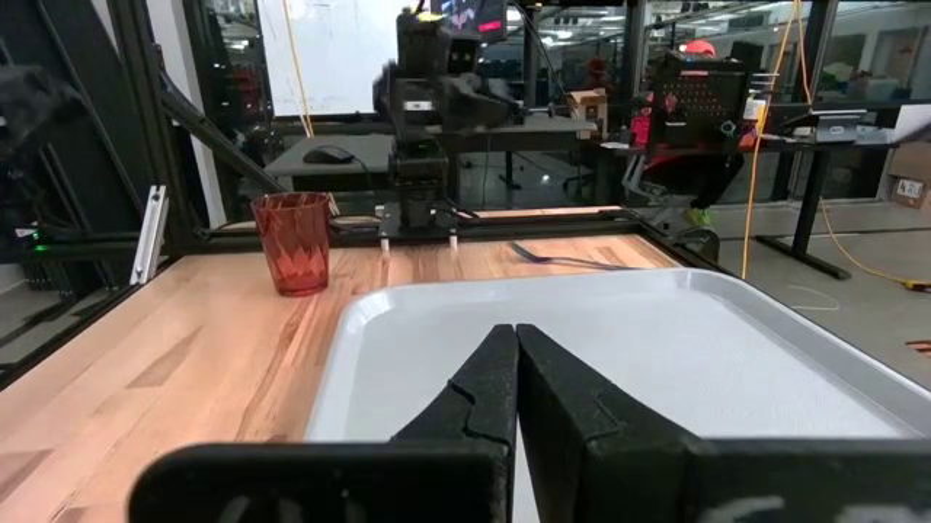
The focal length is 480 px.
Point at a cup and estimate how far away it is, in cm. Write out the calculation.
Position in the image: (293, 241)
Edge pixels: (293, 192), (293, 295)
Size in pixels = 295 - 192 = 103 px
Actual size ≈ 12.5 cm
Distance = focal length × actual size / size in pixels = 480 × 12.5 / 103 = 58.3 cm
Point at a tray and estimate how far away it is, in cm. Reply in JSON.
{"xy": [698, 349], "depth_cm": 44.8}
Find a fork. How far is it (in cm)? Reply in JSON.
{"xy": [560, 260], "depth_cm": 65.9}
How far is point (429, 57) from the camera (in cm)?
57.7
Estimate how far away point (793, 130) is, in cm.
241.6
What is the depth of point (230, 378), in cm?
40.2
